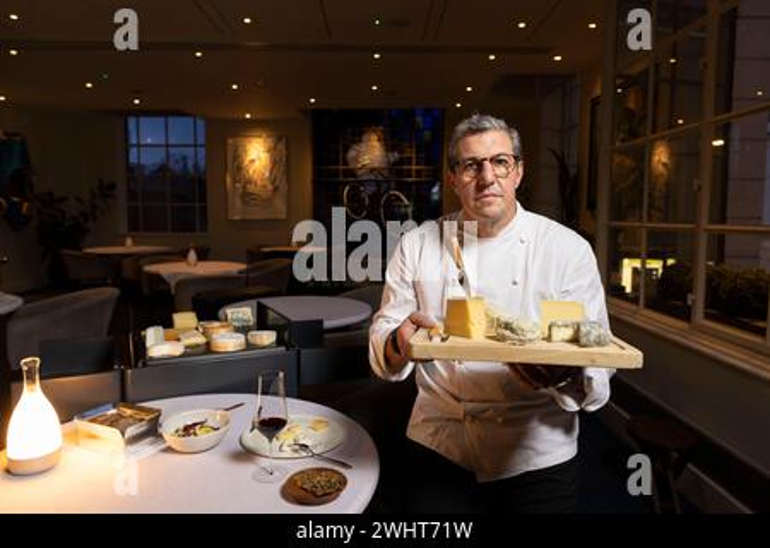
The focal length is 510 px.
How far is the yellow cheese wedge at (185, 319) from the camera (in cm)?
211.9
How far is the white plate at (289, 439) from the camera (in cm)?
132.9
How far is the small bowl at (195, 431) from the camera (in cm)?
133.8
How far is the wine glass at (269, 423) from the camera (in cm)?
131.9
